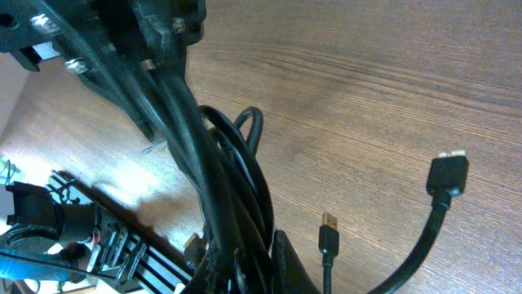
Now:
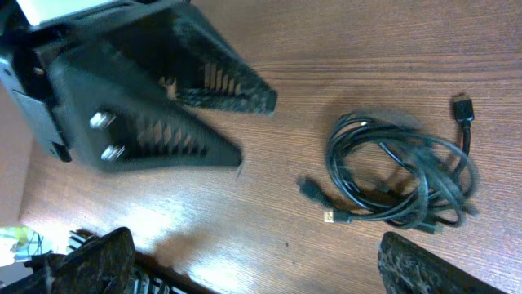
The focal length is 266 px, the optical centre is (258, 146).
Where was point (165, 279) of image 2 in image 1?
[143, 237]
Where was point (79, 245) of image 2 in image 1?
[59, 186]
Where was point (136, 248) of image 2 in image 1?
[119, 201]
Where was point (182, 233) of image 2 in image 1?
[171, 196]
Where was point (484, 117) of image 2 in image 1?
[497, 148]
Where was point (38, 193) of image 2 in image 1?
[24, 125]
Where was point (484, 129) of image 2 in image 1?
[494, 160]
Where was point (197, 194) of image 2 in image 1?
hidden
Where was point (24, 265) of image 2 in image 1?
[6, 188]
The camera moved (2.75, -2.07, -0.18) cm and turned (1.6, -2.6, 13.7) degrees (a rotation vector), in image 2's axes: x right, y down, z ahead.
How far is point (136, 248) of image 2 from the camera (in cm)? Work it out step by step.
Match in image 1: (119, 201)
Lens distortion: small
Without the rotation = (119, 201) rotated by (-1.6, 2.6, -13.7) degrees = (150, 237)
Parallax in x = 150 - 136 = 14 px
Pixels from centre = 150 - 258 = -108 px
Depth = (focal length × move right - pixels from centre × move ahead) / parallax = (266 × 2.75 - (-108) × (-0.18)) / 14 = (731.5 - 19.44) / 14 = 712.06 / 14 = 50.9 cm
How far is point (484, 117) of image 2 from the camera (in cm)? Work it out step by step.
Match in image 1: (497, 148)
Lens distortion: small
Without the rotation = (497, 148) rotated by (-1.6, 2.6, -13.7) degrees = (513, 95)
Parallax in x = 513 - 484 = 29 px
Pixels from centre = 513 - 258 = 255 px
Depth = (focal length × move right - pixels from centre × move ahead) / parallax = (266 × 2.75 - 255 × (-0.18)) / 29 = (731.5 - (-45.9)) / 29 = 777.4 / 29 = 26.8 cm
